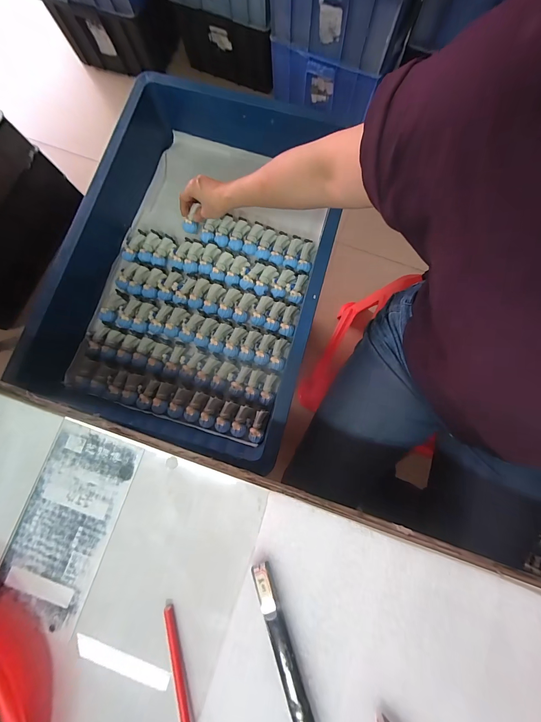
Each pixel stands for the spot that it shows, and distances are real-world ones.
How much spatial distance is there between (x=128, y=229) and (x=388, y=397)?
55.8 centimetres

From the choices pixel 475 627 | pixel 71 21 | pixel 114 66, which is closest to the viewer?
pixel 475 627

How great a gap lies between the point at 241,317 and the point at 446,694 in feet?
1.558

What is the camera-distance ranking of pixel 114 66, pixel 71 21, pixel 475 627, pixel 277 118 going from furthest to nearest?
pixel 114 66
pixel 71 21
pixel 277 118
pixel 475 627

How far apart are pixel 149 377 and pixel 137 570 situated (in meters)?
0.320

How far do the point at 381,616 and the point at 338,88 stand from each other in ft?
4.708

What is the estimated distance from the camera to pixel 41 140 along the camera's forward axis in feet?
4.013

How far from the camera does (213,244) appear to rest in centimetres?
52.8

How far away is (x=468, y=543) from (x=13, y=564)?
0.630 m

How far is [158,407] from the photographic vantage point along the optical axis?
1.712ft

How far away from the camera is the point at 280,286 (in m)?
0.528

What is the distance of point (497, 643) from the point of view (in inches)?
9.94

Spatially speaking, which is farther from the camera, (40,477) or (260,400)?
(260,400)

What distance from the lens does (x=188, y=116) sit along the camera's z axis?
0.526m

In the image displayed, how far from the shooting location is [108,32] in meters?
1.012

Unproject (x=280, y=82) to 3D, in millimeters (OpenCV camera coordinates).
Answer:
(46, -1124, 1063)

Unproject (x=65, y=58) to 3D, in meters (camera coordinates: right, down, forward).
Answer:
(-0.867, -1.296, 1.140)

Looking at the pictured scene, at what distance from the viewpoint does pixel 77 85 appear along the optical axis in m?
1.171

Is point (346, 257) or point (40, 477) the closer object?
point (40, 477)

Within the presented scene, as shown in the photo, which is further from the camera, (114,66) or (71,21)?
(114,66)

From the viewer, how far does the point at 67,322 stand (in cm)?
55.1

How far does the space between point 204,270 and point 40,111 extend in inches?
56.65

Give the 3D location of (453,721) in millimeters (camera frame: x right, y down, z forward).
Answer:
(141, 270, 251)
